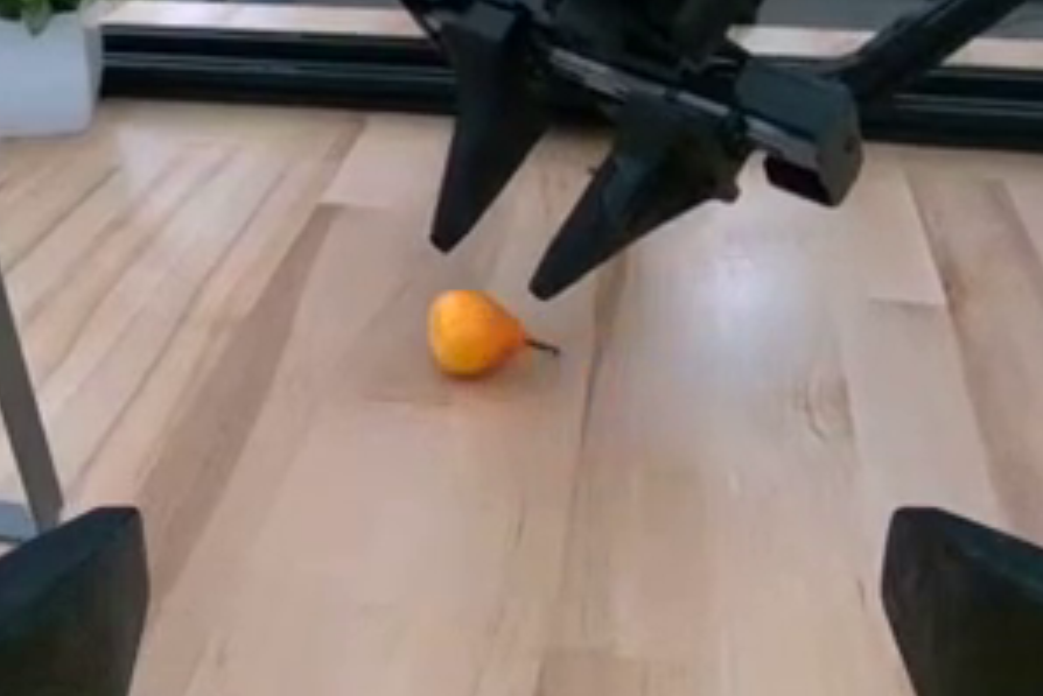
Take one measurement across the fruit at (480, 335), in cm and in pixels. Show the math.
True span ≈ 3.9 cm
Edges: (428, 335), (530, 335)
Apparent span = 530 − 428 = 102 px
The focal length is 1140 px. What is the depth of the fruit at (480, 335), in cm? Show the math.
Distance = focal length × true span / apparent span = 1140 × 3.9 / 102 = 43.6 cm
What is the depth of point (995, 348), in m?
0.435
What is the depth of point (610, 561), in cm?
34.4
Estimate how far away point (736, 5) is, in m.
0.392
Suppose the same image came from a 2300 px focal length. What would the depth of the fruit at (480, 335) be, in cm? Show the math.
Distance = focal length × true span / apparent span = 2300 × 3.9 / 102 = 87.9 cm
